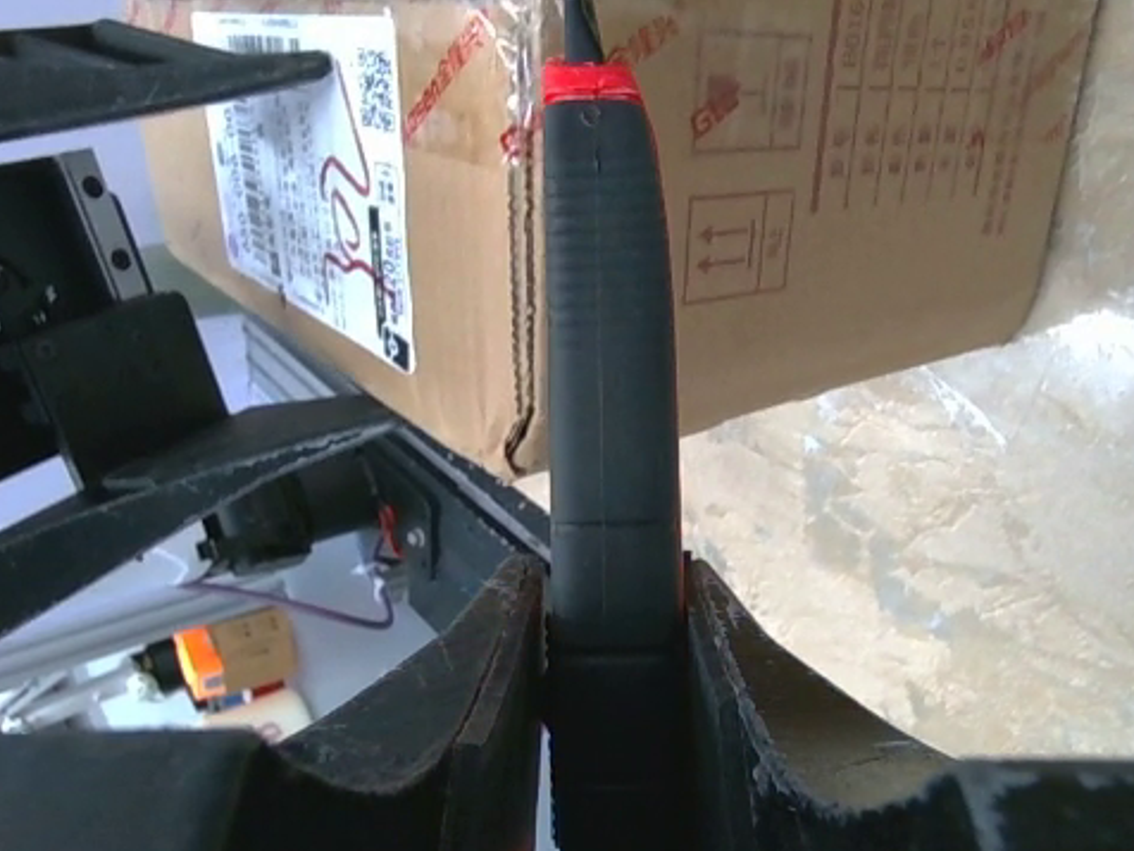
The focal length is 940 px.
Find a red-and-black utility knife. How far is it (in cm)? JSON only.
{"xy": [615, 656], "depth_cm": 11.4}
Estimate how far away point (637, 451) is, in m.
0.117
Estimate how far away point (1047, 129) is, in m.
0.253
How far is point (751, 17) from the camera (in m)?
0.176
